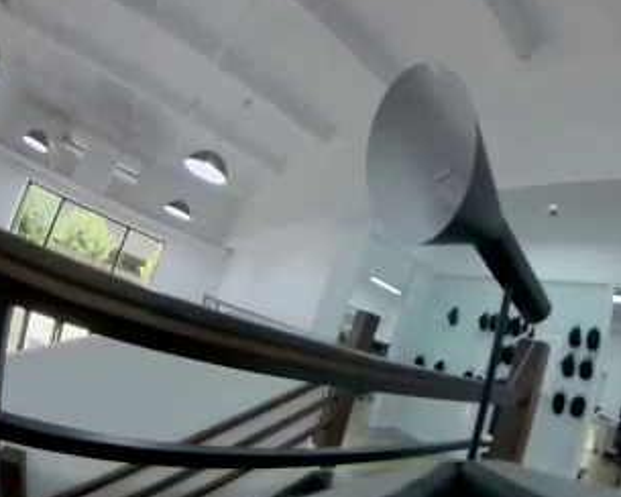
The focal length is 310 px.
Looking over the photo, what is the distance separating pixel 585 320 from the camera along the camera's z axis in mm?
2406

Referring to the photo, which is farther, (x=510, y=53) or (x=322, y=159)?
(x=322, y=159)

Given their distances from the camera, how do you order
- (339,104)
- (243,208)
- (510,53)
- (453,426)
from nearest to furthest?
(510,53) → (453,426) → (339,104) → (243,208)

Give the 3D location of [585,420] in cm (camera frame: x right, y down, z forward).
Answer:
(269.8, 175.4, 195.6)

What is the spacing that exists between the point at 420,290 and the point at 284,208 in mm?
2242

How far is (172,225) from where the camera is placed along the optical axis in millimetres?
6217

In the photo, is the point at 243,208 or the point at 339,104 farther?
the point at 243,208

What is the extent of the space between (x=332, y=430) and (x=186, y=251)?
5042 mm

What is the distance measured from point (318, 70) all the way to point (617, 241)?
3.994m

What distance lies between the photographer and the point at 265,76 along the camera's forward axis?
3.972 metres

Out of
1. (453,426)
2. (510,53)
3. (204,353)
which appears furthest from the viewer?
(453,426)

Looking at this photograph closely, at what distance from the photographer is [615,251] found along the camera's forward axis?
2295 millimetres

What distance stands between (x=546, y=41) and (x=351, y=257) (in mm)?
2879

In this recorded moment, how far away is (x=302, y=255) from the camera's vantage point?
4053 millimetres

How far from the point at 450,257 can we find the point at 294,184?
2.511 m

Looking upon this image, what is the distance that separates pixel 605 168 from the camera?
112.3cm

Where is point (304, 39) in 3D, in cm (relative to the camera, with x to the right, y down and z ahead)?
(-21.6, -223.2, 329.6)

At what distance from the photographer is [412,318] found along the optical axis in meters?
3.955

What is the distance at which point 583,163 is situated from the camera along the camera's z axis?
1253 mm

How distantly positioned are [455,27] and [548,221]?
2509 millimetres

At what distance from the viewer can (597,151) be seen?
1201 millimetres

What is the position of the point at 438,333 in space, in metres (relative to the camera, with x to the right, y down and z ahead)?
(1.678, 1.130, 3.813)

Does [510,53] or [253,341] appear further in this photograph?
[510,53]
